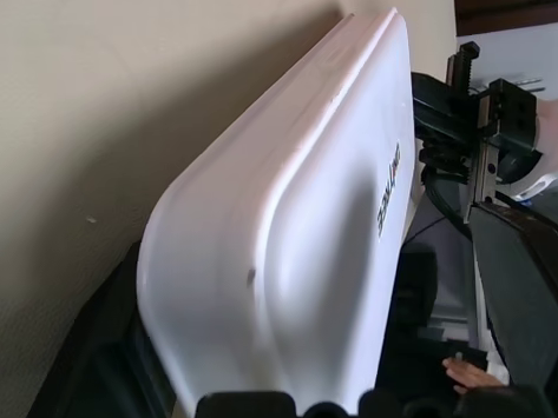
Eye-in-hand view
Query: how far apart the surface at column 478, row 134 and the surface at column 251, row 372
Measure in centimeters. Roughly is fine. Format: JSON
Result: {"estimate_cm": 25}
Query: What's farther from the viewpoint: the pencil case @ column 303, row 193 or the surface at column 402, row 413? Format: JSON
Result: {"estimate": "pencil case @ column 303, row 193"}
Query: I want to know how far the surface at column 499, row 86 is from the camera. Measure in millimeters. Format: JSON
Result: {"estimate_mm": 276}
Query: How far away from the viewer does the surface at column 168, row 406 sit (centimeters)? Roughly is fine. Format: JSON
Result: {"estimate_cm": 9}
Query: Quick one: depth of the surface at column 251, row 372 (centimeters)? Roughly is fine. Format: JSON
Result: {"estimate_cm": 8}
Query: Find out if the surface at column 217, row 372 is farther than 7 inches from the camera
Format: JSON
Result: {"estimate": false}
